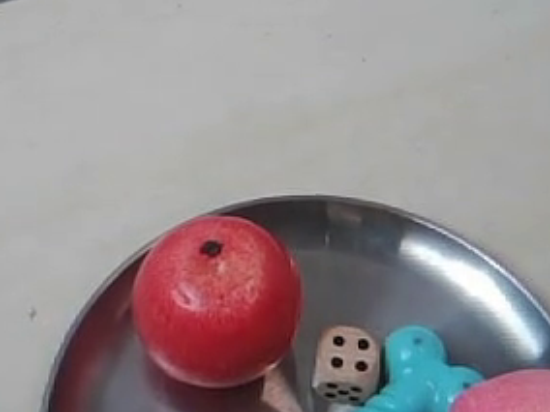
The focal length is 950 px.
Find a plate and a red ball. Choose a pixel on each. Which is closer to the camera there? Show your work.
Plate: at (458, 248), depth ≈ 50.2 cm
Red ball: at (213, 300), depth ≈ 42.6 cm
Depths: 42.6 < 50.2
Closer: red ball
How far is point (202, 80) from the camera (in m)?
0.60
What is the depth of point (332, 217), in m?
0.52
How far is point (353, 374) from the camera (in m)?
0.45
